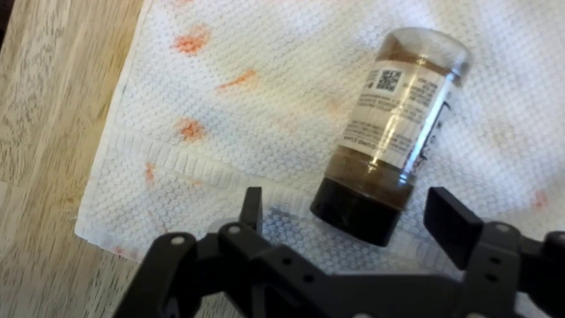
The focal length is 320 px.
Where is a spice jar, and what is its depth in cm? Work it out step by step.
Location: (404, 105)
Opposite edges: (347, 232), (439, 32)
Apparent size = √((439 - 347)² + (232 - 32)²) = 220 px
Physical size ≈ 10.4 cm
Distance from the camera = focal length · physical size / apparent size = 320 · 10.4 / 220 = 15.1 cm
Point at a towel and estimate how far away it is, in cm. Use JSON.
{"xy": [246, 71], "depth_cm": 19.4}
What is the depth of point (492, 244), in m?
0.104
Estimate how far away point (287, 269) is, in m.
0.089
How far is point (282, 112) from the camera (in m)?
0.192
